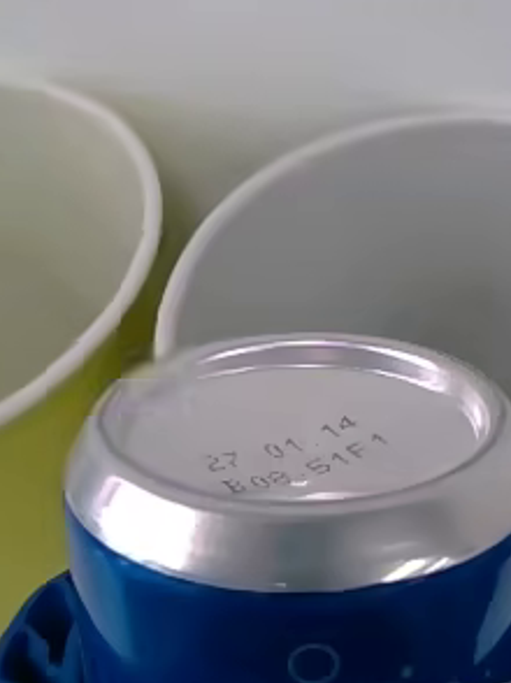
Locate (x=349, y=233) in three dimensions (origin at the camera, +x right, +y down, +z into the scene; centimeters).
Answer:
(3.6, -4.2, 34.5)

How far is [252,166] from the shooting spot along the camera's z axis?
1.274ft

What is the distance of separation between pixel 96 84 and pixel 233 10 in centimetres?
7.5

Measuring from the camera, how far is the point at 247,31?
0.339 meters

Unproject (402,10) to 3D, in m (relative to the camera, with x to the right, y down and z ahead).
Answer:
(0.053, -0.118, 0.316)

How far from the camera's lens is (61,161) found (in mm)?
385

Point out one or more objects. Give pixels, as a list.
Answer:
- can (300, 570)

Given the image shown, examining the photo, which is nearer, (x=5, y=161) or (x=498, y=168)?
(x=498, y=168)

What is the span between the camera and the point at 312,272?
343 millimetres

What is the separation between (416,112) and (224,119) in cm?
8.0

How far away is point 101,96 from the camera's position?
38.1 cm

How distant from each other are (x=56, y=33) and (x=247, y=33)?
0.261 feet

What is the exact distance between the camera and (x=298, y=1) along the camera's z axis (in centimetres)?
32.4

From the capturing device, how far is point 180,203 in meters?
0.417

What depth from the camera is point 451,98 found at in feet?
1.118

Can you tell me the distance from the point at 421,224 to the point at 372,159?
0.118 feet

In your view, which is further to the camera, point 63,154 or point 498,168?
point 63,154
